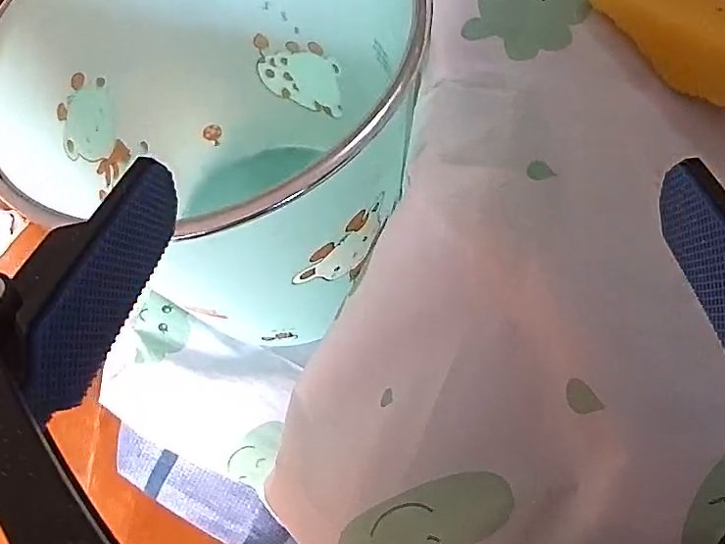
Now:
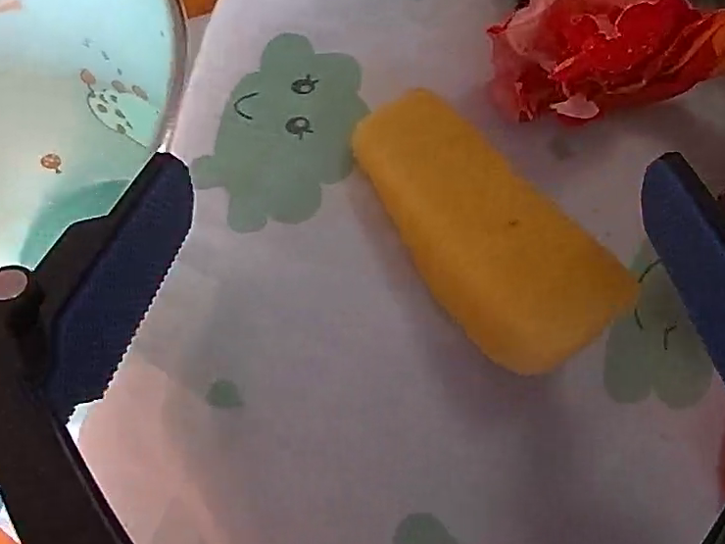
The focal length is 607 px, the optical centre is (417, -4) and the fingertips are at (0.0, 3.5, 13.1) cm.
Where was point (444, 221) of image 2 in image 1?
[676, 9]
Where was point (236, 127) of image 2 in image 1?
out of view
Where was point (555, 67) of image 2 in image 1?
out of view
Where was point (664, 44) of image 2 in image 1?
out of view
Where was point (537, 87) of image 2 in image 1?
out of view
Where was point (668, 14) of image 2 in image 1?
out of view
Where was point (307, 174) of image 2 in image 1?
[556, 21]
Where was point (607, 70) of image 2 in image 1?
out of view
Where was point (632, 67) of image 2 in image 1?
out of view
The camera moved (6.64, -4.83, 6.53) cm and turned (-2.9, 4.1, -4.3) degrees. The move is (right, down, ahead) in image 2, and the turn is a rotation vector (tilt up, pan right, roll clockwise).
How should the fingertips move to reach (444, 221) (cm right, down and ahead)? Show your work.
Same point in image 1: (676, 9)
Lens distortion: noticeable, but triangulation still works here
With the camera's turn undone = (676, 9) rotated by (2.9, -4.1, 4.3) degrees = (625, -4)
Disparity in y = -4 − 221 = -225 px
Pixels from centre = -4 − (-4) = 0 px
Depth = (focal length × move down − pixels from centre × move ahead) / disparity = (607 × (-4.83) − 0 × 6.53) / (-225) = (-2931.81 − 0) / (-225) = -2931.81 / (-225) = 13.0 cm
Right of the camera ≈ 0.6 cm
Down from the camera ≈ 5.1 cm
Offset = (right, down, depth) − fingertips = (0.6, 5.1, 13.0) − (0.0, 3.5, 13.1) = (0.6, 1.6, -0.1) cm
Between the fingers? maybe
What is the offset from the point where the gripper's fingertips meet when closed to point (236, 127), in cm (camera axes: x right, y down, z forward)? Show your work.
Same point in image 1: out of view, so can't triangulate
Estimated depth ≈ 17.0 cm
Right of the camera ≈ -5.3 cm
Down from the camera ≈ 3.9 cm
Offset = (right, down, depth) − fingertips = (-5.3, 3.9, 17.0) − (0.0, 3.5, 13.1) = (-5.3, 0.4, 3.9) cm
Between the fingers? no
